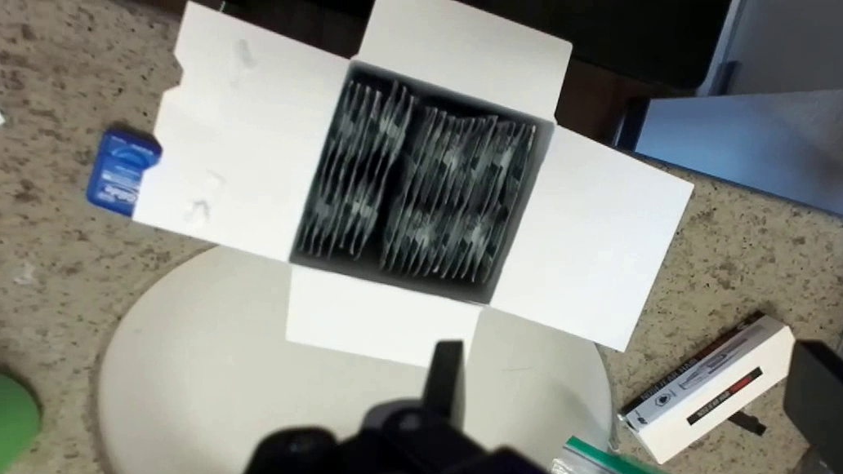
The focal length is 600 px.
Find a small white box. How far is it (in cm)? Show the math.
Position in the image: (740, 365)
Edge pixels: (637, 438), (790, 330)
Span in pixels = √((790 − 637)² + (438 − 330)²) = 187 px
Physical span ≈ 15.6 cm
Distance = focal length × physical span / span in pixels = 600 × 15.6 / 187 = 50.1 cm
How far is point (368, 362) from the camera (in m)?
0.48
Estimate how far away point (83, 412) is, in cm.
43.4
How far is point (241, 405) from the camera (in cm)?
46.9
